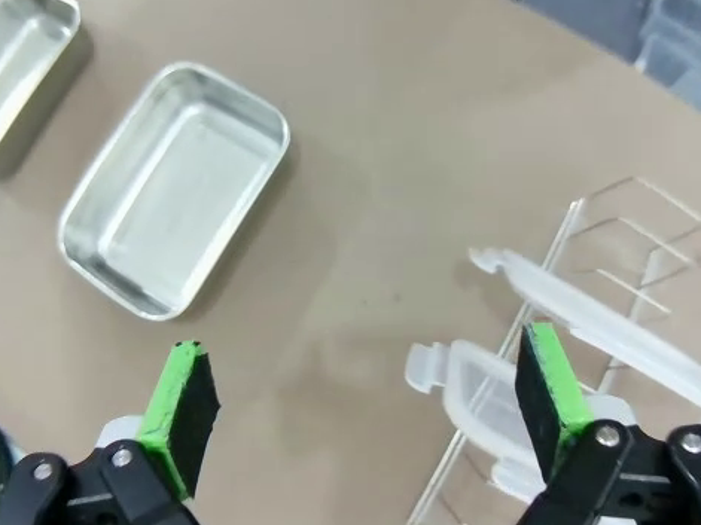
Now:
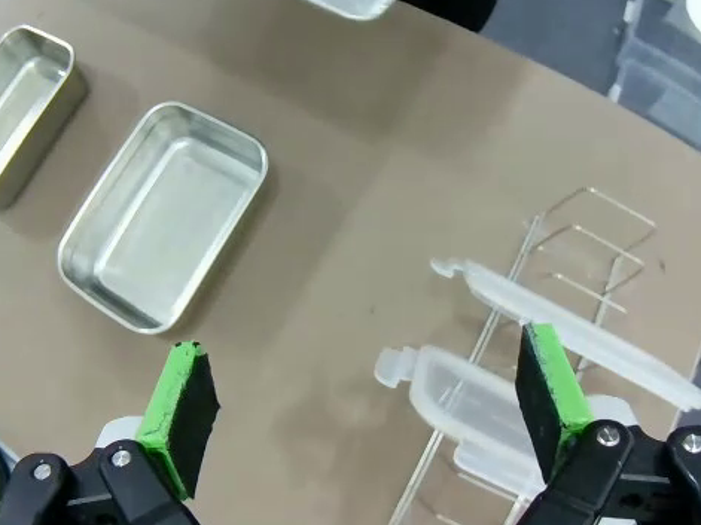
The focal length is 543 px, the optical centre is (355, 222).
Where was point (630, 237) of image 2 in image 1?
[674, 230]
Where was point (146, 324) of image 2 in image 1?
[154, 309]
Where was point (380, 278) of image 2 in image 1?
[407, 264]
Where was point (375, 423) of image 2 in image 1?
[397, 418]
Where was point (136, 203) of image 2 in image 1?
[144, 174]
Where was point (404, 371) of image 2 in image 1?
[435, 372]
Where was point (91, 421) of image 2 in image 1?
[94, 409]
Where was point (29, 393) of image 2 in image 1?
[28, 377]
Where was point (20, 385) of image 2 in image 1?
[18, 369]
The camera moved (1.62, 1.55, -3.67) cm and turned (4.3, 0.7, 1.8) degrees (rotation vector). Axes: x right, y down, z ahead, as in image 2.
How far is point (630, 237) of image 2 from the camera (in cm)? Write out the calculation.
In image 1: (674, 230)
Lens distortion: too large to triangulate
Estimated depth: about 47.0 cm
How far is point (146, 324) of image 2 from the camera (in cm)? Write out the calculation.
In image 1: (154, 309)
Lens distortion: too large to triangulate
Estimated depth: about 43.8 cm
